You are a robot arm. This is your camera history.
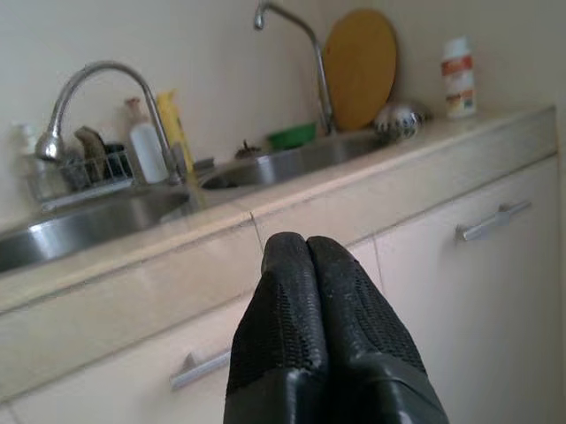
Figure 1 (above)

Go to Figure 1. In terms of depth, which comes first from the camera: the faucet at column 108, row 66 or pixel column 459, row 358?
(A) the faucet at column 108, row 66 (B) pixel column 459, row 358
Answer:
(B) pixel column 459, row 358
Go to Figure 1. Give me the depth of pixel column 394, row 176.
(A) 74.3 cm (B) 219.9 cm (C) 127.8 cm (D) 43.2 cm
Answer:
(D) 43.2 cm
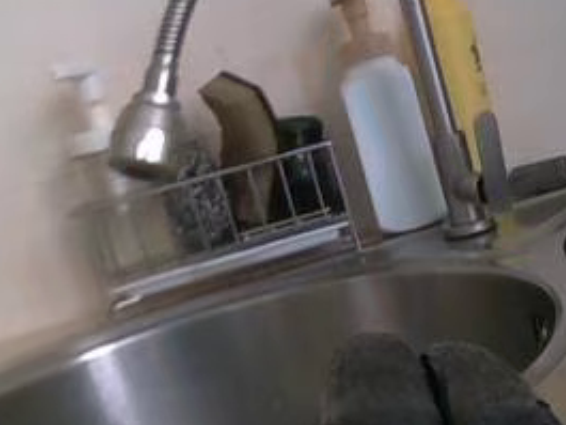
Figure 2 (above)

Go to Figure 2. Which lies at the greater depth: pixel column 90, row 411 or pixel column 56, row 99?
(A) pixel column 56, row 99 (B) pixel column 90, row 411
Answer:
(A) pixel column 56, row 99
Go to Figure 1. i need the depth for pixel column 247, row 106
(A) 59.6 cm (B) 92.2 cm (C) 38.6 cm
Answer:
(B) 92.2 cm
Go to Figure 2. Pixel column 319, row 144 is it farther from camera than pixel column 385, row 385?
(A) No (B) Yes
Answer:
(B) Yes
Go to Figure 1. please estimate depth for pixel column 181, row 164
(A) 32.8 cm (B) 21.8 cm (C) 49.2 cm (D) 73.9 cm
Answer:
(D) 73.9 cm
